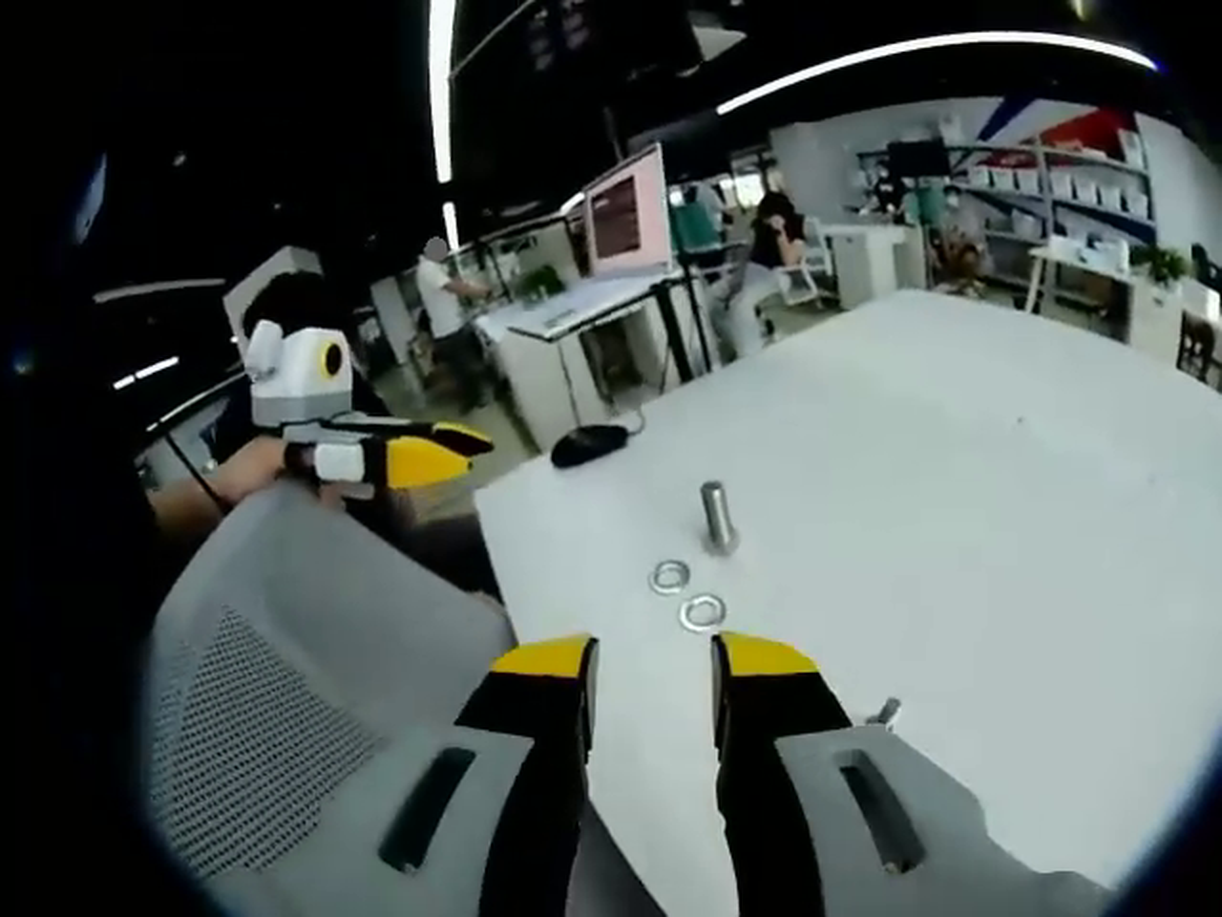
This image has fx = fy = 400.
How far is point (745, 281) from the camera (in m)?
2.13
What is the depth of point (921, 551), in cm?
26.7
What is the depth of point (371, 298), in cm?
373.9
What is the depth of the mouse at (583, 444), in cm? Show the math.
Real span ≈ 10.9 cm
Opposite edges: (552, 456), (625, 428)
Span in pixels = sqrt((625 - 552)^2 + (456 - 428)^2) = 78 px
Distance = focal length * real span / span in pixels = 400 * 10.9 / 78 = 55.9 cm
